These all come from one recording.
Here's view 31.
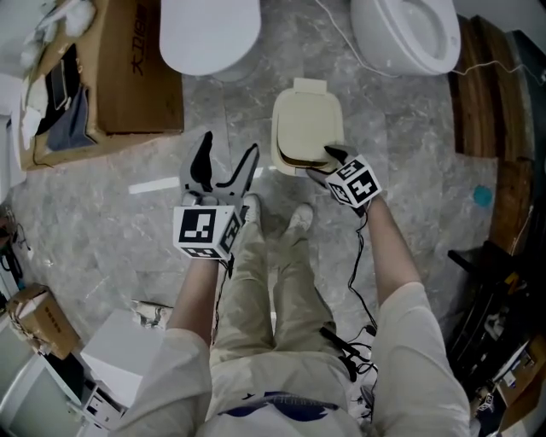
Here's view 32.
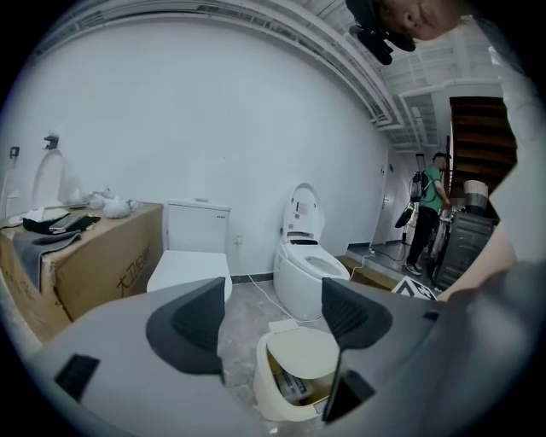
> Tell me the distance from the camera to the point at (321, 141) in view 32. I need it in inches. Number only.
46.8
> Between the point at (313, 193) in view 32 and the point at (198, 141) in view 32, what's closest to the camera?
point at (198, 141) in view 32
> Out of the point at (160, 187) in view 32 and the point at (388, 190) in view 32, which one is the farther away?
point at (388, 190) in view 32
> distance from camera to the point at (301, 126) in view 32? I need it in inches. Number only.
41.6
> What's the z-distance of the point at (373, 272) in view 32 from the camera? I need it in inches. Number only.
50.4
